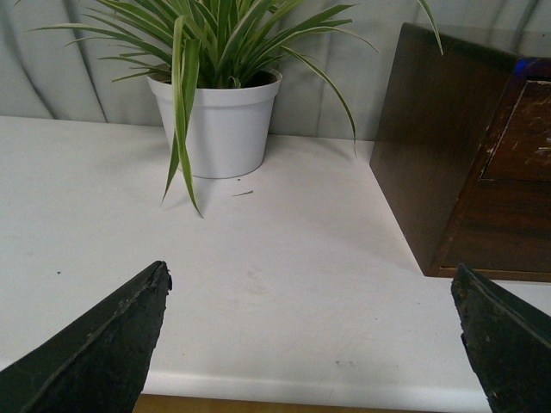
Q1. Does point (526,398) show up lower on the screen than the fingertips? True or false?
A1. True

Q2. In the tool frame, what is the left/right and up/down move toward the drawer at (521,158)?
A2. Right: 18.9 cm, down: 3.4 cm

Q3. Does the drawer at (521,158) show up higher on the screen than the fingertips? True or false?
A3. True

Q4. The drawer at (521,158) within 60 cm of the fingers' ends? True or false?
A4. True

